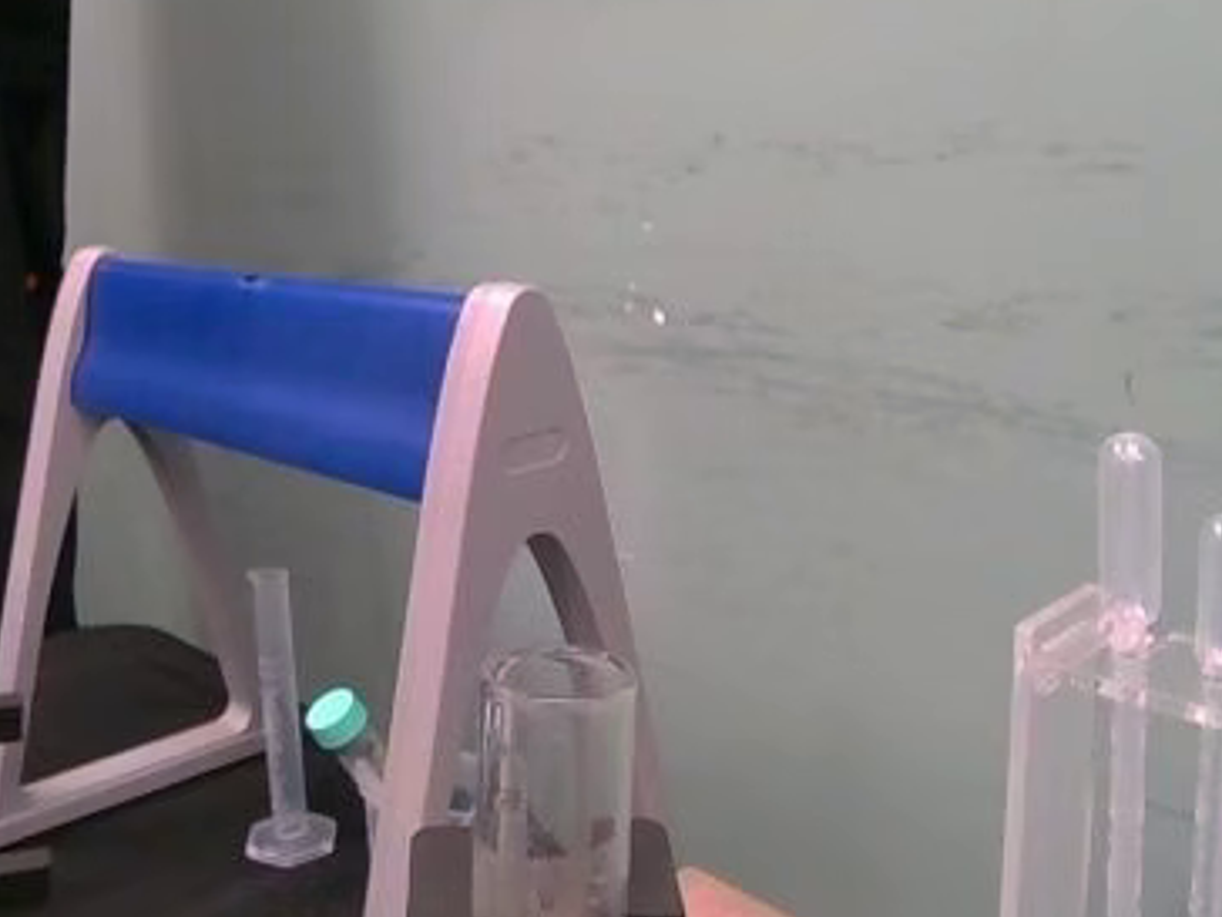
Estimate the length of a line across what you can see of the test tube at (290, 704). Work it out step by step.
True size ≈ 11.9 cm
Edge pixels: (290, 606), (290, 868)
Apparent size = 868 - 606 = 262 px
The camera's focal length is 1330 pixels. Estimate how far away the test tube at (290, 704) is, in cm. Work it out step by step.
Depth = focal length × true size / apparent size = 1330 × 11.9 / 262 = 60.4 cm
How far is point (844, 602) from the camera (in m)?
0.78
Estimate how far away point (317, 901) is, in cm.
56.5
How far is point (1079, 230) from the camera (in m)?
0.64
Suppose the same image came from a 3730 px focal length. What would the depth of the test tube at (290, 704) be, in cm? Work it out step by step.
Depth = focal length × true size / apparent size = 3730 × 11.9 / 262 = 169.4 cm
